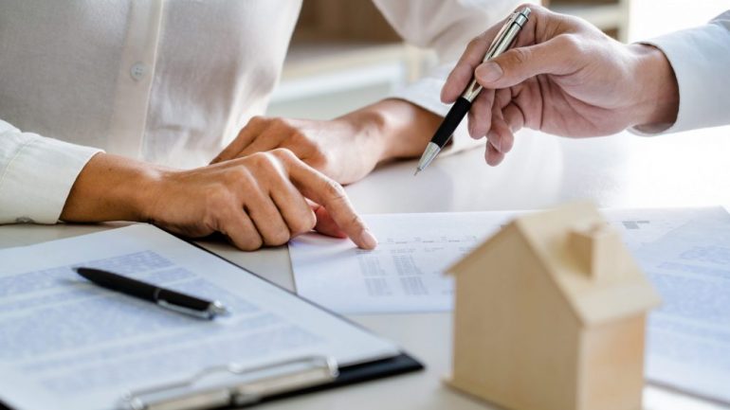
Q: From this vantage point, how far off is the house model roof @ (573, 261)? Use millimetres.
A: Around 705 millimetres.
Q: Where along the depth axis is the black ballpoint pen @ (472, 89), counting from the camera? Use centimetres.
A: Around 104.9 centimetres.
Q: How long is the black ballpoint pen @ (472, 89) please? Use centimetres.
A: Around 13.7 centimetres.
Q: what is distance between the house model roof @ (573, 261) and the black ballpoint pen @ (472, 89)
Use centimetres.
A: Around 36.1 centimetres.
